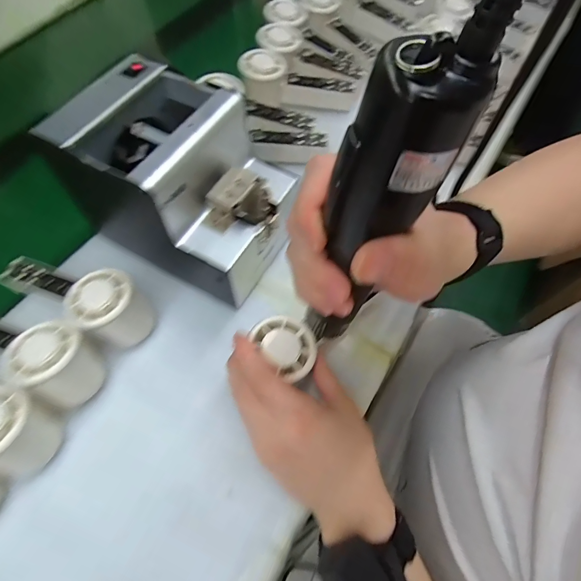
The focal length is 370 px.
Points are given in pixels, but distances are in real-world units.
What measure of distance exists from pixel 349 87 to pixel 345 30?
12.1 centimetres

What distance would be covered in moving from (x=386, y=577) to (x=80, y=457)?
0.816 ft

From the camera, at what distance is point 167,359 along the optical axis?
0.35 meters

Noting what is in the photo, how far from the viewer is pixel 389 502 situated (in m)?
0.26

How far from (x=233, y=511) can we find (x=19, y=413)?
6.97 inches

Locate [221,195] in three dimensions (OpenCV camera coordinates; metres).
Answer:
(-0.059, -0.082, 0.315)

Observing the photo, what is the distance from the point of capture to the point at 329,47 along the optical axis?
1.713 ft

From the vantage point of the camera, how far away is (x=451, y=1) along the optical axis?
0.52 m

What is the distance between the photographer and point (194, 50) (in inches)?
39.12

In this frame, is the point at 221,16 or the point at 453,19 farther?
the point at 221,16

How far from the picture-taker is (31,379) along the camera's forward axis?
0.921 ft

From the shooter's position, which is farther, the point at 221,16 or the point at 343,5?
the point at 221,16

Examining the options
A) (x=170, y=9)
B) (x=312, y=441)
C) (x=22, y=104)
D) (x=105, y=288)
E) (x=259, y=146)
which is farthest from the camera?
(x=170, y=9)

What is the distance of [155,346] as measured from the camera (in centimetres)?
35.4

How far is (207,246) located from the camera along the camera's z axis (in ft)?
1.04

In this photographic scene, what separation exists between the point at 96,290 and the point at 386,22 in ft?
1.84

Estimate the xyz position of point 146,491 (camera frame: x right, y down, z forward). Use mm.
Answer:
(-114, 159, 292)

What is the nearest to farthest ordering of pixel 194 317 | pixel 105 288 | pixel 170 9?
pixel 105 288, pixel 194 317, pixel 170 9

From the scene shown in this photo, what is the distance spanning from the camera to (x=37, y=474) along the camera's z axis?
29.9 cm

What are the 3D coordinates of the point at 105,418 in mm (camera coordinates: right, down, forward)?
(-161, 112, 322)

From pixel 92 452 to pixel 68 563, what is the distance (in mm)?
75

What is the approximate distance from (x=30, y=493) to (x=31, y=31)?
2.753 ft
